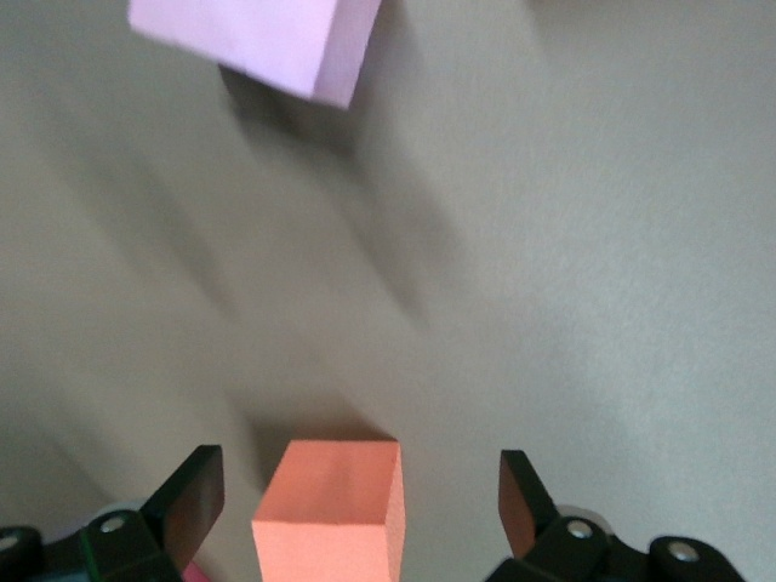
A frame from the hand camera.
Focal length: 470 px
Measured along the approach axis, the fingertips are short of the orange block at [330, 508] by 44 millimeters.
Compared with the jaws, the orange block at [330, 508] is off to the left.
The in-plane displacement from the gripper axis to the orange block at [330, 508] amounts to 18 millimeters left and 38 millimeters down.
